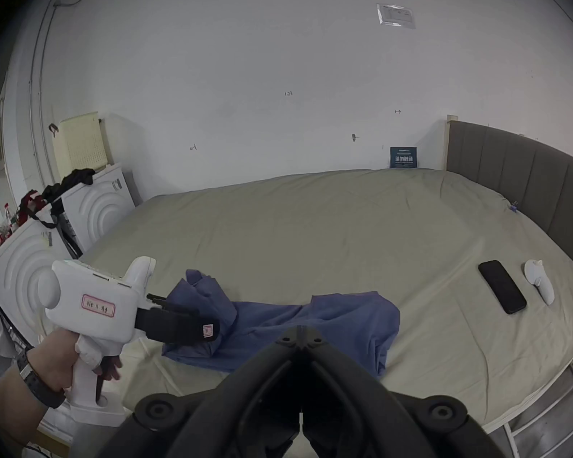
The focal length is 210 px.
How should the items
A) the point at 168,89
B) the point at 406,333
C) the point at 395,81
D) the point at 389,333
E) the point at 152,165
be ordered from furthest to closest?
the point at 152,165, the point at 168,89, the point at 395,81, the point at 406,333, the point at 389,333

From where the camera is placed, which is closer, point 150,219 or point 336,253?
point 336,253

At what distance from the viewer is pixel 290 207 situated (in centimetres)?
73.2

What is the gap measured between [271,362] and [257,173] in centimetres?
123.5

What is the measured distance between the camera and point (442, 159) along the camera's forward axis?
3.332ft

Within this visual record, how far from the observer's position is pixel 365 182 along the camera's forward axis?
2.855 feet

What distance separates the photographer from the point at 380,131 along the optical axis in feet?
3.34

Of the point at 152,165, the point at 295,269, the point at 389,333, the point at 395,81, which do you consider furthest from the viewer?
the point at 152,165

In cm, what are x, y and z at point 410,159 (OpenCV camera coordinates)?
(75.3, -44.1, 106.4)

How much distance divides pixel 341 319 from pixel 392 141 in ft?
3.79

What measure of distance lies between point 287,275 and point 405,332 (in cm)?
26.4

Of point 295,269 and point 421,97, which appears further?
point 421,97

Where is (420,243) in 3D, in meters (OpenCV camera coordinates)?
(0.336, 0.034, 0.442)

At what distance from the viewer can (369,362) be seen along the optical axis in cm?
20.1

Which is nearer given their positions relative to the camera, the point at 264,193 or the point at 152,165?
the point at 264,193

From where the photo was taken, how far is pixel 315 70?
895 millimetres

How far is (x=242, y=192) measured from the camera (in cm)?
97.5

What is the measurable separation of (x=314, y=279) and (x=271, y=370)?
35.8cm

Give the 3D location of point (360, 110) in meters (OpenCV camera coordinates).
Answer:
(0.397, -0.670, 0.976)

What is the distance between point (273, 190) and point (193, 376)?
808 mm

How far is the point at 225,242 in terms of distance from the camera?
594 mm

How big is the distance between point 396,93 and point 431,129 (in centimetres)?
30.8

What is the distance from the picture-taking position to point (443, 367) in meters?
0.20
